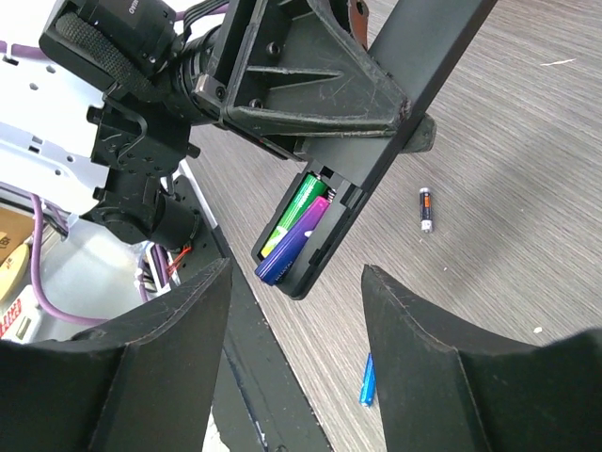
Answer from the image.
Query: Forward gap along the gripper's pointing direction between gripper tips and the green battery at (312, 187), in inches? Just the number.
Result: 1.3
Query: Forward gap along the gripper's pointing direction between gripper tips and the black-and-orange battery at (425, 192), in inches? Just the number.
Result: 6.3
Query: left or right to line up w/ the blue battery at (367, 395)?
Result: right
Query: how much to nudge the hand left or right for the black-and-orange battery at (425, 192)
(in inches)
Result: 4.6 to the right
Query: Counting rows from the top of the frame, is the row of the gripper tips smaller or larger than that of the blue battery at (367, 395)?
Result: smaller
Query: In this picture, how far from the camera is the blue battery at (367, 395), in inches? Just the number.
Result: 11.9
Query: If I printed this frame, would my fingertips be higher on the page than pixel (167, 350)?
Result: yes
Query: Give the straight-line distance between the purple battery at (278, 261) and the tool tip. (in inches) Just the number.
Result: 0.4
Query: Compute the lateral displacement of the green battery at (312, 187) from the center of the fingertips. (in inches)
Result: 0.3 to the right
